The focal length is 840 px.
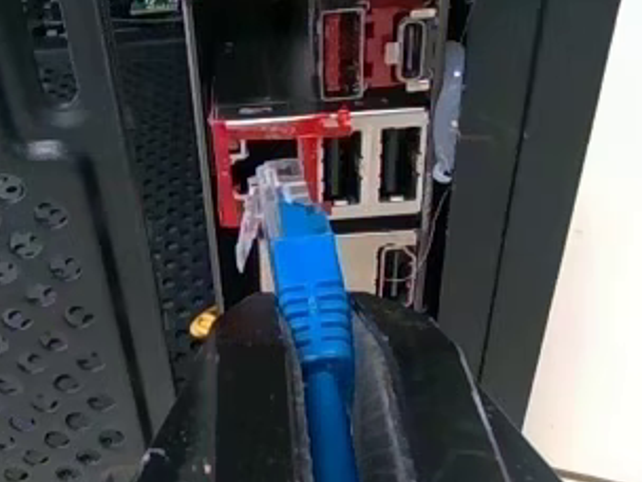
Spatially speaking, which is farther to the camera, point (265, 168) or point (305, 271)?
point (265, 168)

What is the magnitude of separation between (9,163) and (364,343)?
6.6 centimetres

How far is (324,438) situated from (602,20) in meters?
0.076

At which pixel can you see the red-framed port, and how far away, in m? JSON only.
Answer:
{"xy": [256, 178], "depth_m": 0.130}

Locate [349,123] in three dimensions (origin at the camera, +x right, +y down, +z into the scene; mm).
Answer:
(4, -18, 128)

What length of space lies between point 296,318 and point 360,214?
5.2 centimetres

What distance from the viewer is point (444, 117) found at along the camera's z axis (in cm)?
12.9

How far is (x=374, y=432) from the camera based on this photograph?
0.240 feet

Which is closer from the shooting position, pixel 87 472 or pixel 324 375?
pixel 324 375

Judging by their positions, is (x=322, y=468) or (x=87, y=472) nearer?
(x=322, y=468)

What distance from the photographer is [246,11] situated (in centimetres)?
12.2

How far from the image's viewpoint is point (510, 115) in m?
0.130

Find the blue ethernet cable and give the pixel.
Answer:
(317,307)

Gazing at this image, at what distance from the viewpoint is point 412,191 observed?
13.7cm

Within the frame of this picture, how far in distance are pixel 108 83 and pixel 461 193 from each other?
5.9cm

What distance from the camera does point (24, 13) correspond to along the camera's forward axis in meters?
0.108

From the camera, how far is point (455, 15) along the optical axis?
12.2 centimetres

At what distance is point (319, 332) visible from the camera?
0.285 feet

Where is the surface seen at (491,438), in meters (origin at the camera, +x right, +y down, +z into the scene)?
(0.014, 0.016, 0.070)
